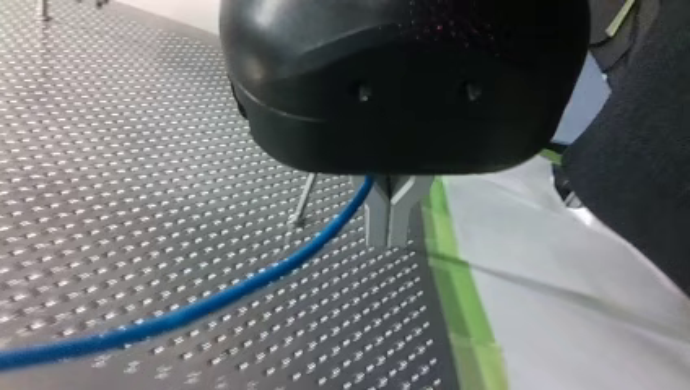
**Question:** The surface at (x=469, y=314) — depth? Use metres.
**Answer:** Approximately 0.495 m.

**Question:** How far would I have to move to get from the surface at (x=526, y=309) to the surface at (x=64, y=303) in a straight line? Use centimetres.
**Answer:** Approximately 43.7 cm.

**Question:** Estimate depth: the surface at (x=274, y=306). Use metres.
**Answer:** Approximately 0.414 m.

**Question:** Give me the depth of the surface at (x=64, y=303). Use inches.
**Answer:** Approximately 13.7 in.

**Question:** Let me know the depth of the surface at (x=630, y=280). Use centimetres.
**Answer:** Approximately 69.6 cm.

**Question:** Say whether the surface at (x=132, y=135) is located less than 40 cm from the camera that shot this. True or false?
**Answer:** False.

